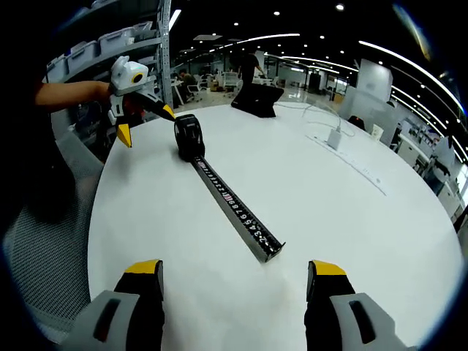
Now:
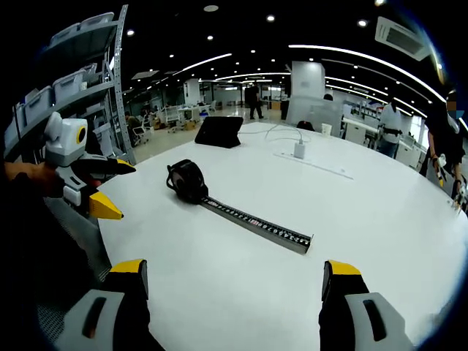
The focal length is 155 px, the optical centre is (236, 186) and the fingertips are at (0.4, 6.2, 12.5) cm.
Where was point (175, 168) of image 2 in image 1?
[177, 120]
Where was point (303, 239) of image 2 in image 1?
[270, 243]
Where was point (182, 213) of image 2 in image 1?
[171, 166]
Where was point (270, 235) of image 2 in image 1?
[235, 219]
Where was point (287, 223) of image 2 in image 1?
[264, 213]
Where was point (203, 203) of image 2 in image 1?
[194, 162]
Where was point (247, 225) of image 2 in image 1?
[219, 198]
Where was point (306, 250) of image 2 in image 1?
[268, 259]
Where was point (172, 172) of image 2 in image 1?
[175, 124]
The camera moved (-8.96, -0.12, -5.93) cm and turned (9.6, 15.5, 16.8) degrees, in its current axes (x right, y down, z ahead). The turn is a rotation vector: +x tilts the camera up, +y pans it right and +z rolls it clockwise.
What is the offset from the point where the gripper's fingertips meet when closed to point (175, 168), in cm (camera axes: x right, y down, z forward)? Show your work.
Match in image 1: (177, 120)
Lens distortion: too large to triangulate
Depth by eye ≈ 30.6 cm
Right of the camera ≈ -12.8 cm
Down from the camera ≈ -3.7 cm
Offset = (right, down, depth) − fingertips = (-12.8, -3.7, 30.6) − (0.4, 6.2, 12.5) = (-13.2, -9.9, 18.1) cm
Would the fingertips close on that exact spot? no
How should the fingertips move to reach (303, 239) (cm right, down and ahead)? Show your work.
Match in image 1: (270, 243)
Lens distortion: too large to triangulate
Depth by eye ≈ 21.6 cm
Right of the camera ≈ 10.5 cm
Down from the camera ≈ 8.4 cm
Offset = (right, down, depth) − fingertips = (10.5, 8.4, 21.6) − (0.4, 6.2, 12.5) = (10.1, 2.2, 9.1) cm
Would the fingertips close on that exact spot? no
